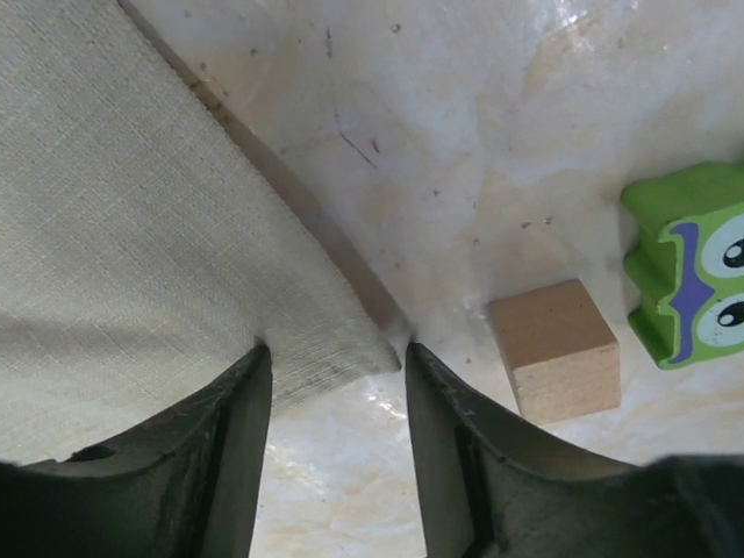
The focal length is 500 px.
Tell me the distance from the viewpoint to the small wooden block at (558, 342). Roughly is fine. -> about 12 cm
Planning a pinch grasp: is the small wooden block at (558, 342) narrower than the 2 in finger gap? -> yes
